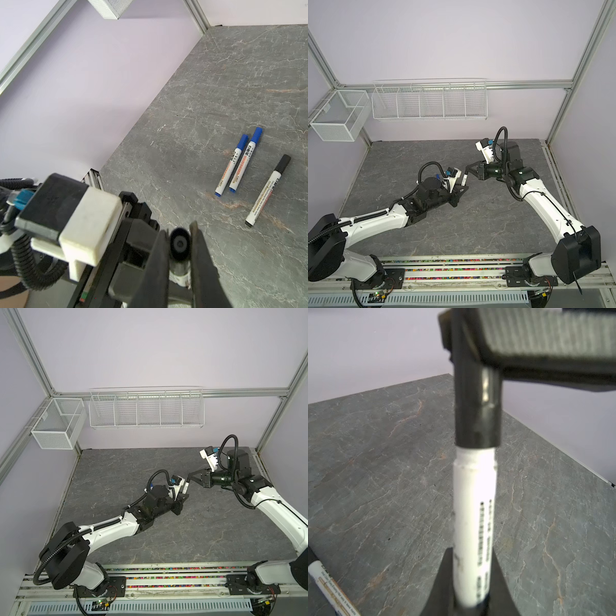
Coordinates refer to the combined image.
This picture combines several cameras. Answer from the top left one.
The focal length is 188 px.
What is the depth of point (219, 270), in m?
0.33
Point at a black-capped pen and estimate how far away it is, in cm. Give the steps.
Position in the image: (267, 190)
Edges: (247, 225), (288, 155)
Apparent size = sqrt((288 - 247)**2 + (225 - 155)**2) = 81 px
Actual size ~ 13.7 cm
Distance = focal length * actual size / apparent size = 188 * 13.7 / 81 = 31.8 cm
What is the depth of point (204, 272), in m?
0.07
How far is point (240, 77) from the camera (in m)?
0.52
